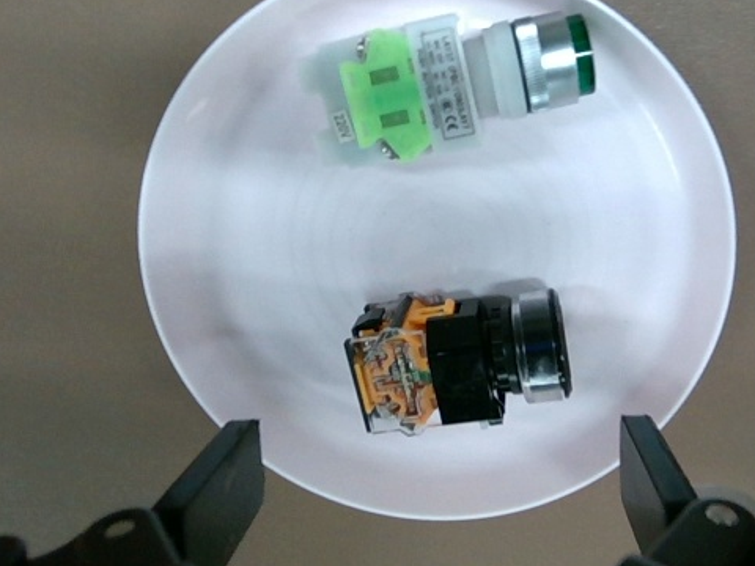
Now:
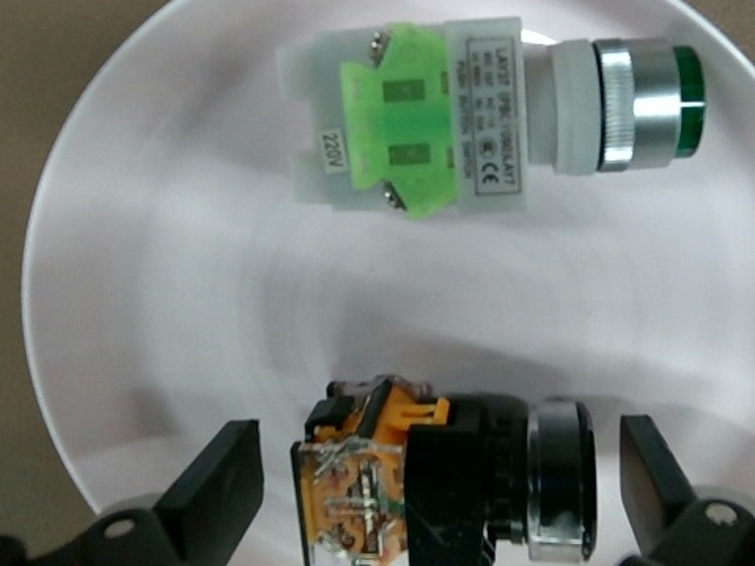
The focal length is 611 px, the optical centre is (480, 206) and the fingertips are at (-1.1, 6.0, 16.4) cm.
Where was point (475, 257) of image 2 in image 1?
[457, 192]
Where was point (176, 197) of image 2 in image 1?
[236, 179]
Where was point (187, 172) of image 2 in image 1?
[242, 159]
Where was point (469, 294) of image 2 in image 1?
[457, 221]
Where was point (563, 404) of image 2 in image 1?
[537, 292]
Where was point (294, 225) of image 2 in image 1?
[323, 185]
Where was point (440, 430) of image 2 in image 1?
[449, 317]
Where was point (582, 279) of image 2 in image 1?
[539, 197]
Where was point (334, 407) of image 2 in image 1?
[371, 316]
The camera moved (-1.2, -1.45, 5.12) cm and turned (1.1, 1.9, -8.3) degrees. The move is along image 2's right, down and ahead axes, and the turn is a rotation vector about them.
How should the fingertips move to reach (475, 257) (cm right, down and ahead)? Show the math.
Same point in image 1: (457, 192)
Lens distortion: small
Without the rotation = (457, 192) rotated by (-1.1, -1.9, 8.3) degrees = (438, 199)
Shift in y = 199 - 257 = -58 px
Pixels from centre = 199 - 206 = -7 px
Depth = (focal length * move down - pixels from centre * move ahead) / shift = (611 * (-1.45) - (-7) * 5.12) / (-58) = (-885.95 - (-35.84)) / (-58) = -850.11 / (-58) = 14.7 cm
Right of the camera = (x - centre x) * depth / focal length = (475 - 480) * 14.7 / 611 = -0.1 cm
Down from the camera = (y - centre y) * depth / focal length = (257 - 206) * 14.7 / 611 = 1.2 cm
Offset = (right, down, depth) - fingertips = (-0.1, 1.2, 14.7) - (-1.1, 6.0, 16.4) = (1.0, -4.8, -1.7) cm
Is that point where the fingertips would close? no
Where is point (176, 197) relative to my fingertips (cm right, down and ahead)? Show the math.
Same point in image 1: (236, 179)
Lens distortion: small
Without the rotation = (236, 179) rotated by (-1.1, -1.9, 8.3) degrees = (218, 154)
Shift in y = 154 - 197 = -43 px
Pixels from centre = 154 - 206 = -52 px
Depth = (focal length * move down - pixels from centre * move ahead) / shift = (611 * (-1.45) - (-52) * 5.12) / (-43) = (-885.95 - (-266.24)) / (-43) = -619.71 / (-43) = 14.4 cm
Right of the camera = (x - centre x) * depth / focal length = (176 - 480) * 14.4 / 611 = -7.2 cm
Down from the camera = (y - centre y) * depth / focal length = (197 - 206) * 14.4 / 611 = -0.2 cm
Offset = (right, down, depth) - fingertips = (-7.2, -0.2, 14.4) - (-1.1, 6.0, 16.4) = (-6.1, -6.2, -2.0) cm
Is that point where the fingertips would close? no
